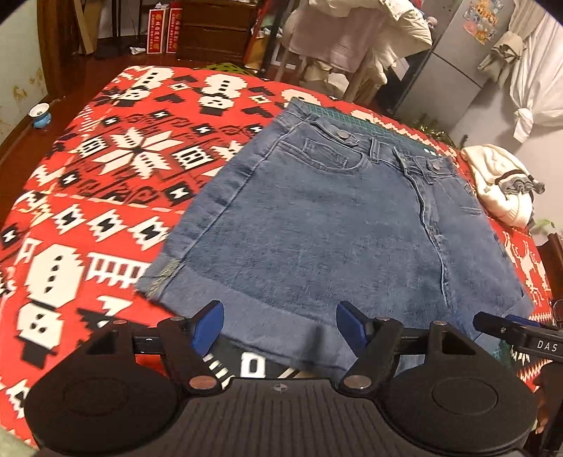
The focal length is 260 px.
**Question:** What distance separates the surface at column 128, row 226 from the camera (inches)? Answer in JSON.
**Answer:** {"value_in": 7.7}

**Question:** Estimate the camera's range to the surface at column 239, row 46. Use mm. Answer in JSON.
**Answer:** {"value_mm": 1323}

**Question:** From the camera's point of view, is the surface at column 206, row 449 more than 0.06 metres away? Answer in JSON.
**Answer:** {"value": false}

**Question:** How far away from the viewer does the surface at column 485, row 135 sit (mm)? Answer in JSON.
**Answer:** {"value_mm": 1279}

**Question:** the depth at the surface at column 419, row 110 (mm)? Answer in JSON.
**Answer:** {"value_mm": 1453}

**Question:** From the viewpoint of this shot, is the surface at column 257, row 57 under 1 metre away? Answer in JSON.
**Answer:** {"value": false}

